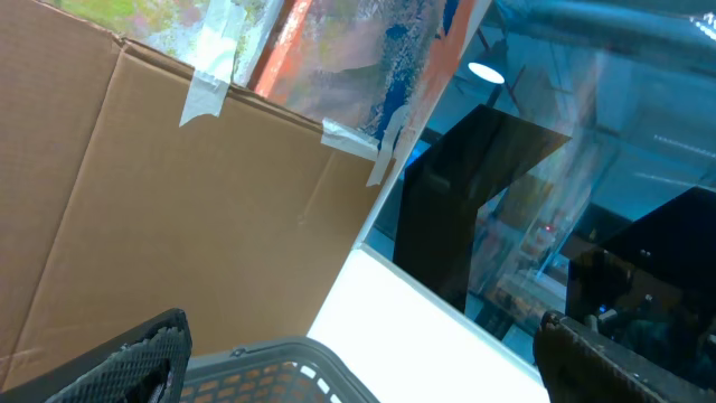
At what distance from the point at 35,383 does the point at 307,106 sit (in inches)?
22.64

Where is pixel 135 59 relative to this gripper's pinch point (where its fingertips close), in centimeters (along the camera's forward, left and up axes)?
(29.6, 24.4, 18.9)

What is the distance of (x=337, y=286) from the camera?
93.7 cm

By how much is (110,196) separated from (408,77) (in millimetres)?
574

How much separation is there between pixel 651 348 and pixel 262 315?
0.719 metres

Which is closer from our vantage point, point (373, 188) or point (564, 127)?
point (564, 127)

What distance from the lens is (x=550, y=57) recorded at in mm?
739

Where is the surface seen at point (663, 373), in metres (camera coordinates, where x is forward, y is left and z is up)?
(0.063, -0.053, -0.030)

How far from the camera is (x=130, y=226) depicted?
1.553ft

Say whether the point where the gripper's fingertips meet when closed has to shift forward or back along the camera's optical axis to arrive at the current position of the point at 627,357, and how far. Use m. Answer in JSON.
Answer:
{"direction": "back", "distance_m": 0.028}

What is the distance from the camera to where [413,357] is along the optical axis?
0.822 meters

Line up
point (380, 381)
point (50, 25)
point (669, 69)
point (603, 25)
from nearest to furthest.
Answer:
point (50, 25), point (669, 69), point (603, 25), point (380, 381)

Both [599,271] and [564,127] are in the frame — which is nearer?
[599,271]

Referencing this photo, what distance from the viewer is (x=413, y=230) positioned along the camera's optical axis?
875 mm

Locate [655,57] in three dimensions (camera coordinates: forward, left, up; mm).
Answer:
(643, -527, 260)

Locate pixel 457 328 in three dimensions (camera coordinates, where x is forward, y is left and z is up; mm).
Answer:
(784, -209, -272)

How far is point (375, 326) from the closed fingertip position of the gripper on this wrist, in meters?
0.833

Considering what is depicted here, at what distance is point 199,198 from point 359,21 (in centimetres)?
38.1

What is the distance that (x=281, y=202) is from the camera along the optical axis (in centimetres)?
65.5

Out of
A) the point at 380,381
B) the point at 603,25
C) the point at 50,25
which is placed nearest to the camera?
the point at 50,25

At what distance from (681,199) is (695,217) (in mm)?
34

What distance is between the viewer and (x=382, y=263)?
90.6 cm

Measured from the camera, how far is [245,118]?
52.1 centimetres

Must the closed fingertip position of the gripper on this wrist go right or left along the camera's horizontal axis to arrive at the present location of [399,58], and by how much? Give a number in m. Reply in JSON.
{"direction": "right", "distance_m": 0.078}

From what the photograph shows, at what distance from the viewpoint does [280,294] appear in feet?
2.582

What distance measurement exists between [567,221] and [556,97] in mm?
249

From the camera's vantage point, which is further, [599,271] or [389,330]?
[389,330]
